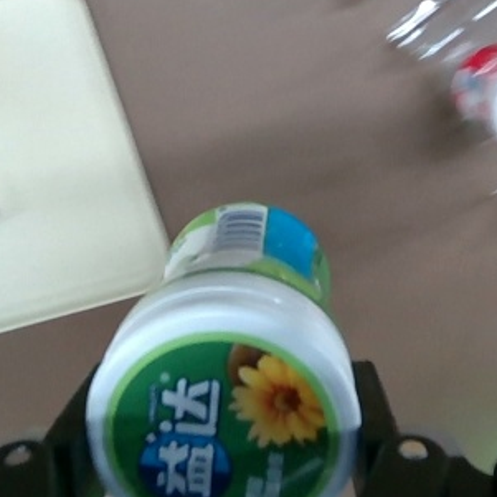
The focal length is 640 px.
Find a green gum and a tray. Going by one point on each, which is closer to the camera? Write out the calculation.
Green gum: at (225, 423), depth ≈ 12.7 cm
Tray: at (42, 200), depth ≈ 52.1 cm
Depths: 12.7 < 52.1
Answer: green gum
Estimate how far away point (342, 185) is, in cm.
52.8
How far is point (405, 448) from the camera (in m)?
0.104
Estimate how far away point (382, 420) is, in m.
0.117
